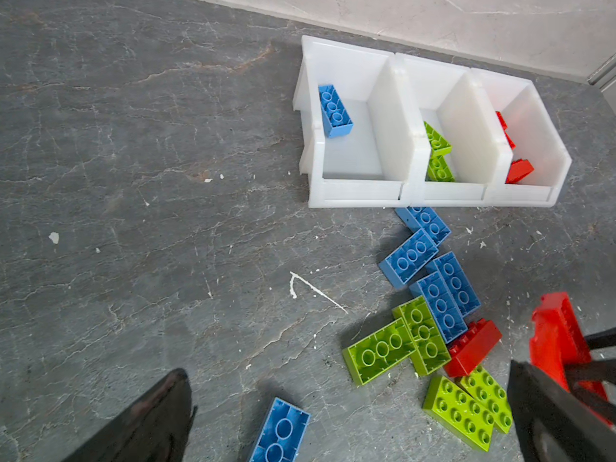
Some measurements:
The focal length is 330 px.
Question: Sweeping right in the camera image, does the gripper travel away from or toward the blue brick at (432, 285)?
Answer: toward

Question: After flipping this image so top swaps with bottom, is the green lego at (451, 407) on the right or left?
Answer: right

